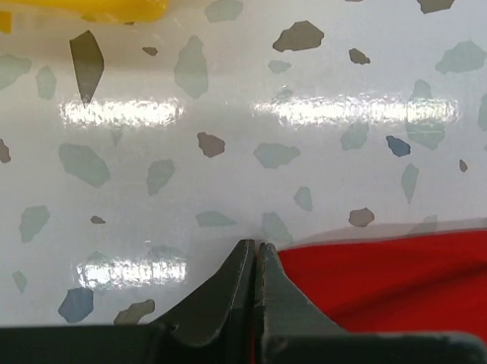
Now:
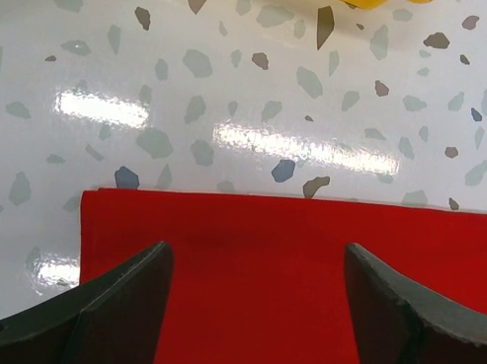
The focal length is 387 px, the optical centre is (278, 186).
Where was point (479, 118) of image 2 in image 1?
[405, 150]
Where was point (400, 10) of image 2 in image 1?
[218, 2]
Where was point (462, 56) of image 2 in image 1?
[354, 52]
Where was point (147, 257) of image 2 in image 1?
on the gripper
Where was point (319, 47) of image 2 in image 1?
[87, 104]
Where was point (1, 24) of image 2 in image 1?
out of view
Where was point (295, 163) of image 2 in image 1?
[93, 290]
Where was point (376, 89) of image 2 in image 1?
[202, 147]
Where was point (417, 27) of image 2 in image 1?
[256, 23]
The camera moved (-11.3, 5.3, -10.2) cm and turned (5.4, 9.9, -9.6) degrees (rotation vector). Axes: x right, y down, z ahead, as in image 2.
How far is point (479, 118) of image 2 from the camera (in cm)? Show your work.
Same point in image 1: (405, 150)
Lens distortion: small
Corrected for the turn = (405, 150) rotated by (-5.4, -9.9, 9.6) degrees = (335, 203)
Disparity in x = 335 - 479 = -144 px
Pixels from centre = 335 - 278 = 57 px
Depth = (focal length * move right - pixels from centre * move ahead) / disparity = (387 * (-11.3) - 57 * (-10.2)) / (-144) = (-4373.1 - (-581.4)) / (-144) = -3791.7 / (-144) = 26.3 cm
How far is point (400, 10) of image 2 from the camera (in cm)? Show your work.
Same point in image 1: (218, 2)
Lens distortion: small
Corrected for the turn = (218, 2) rotated by (-5.4, -9.9, 9.6) degrees = (180, 27)
Disparity in x = 180 - 400 = -220 px
Pixels from centre = 180 - 278 = -98 px
Depth = (focal length * move right - pixels from centre * move ahead) / disparity = (387 * (-11.3) - (-98) * (-10.2)) / (-220) = (-4373.1 - 999.6) / (-220) = -5372.7 / (-220) = 24.4 cm
